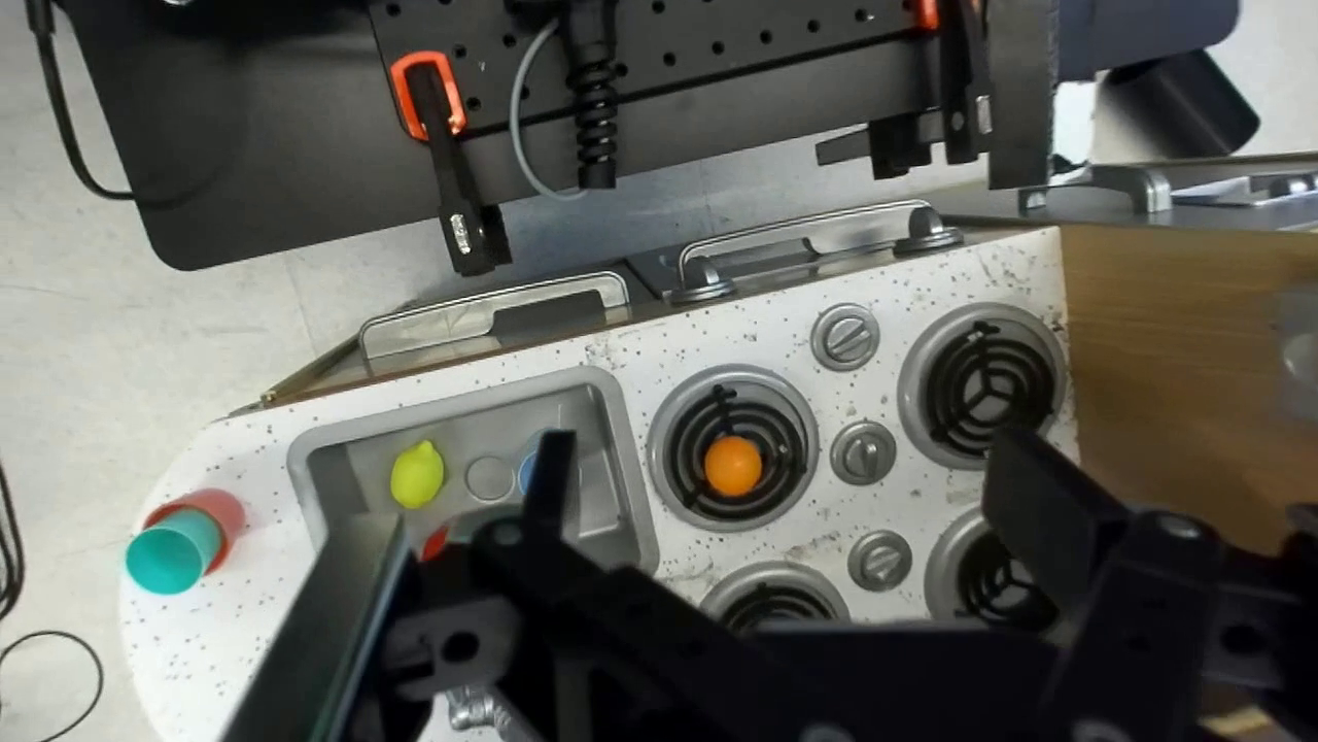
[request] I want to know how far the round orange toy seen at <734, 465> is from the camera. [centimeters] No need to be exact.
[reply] 57 centimeters
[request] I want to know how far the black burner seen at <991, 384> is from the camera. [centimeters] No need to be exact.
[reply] 59 centimeters
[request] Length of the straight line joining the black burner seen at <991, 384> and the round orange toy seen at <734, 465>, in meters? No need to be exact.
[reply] 0.21 meters
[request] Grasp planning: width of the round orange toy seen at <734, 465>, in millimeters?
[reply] 44 millimeters
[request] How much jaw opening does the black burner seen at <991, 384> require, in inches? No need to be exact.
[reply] 4 inches
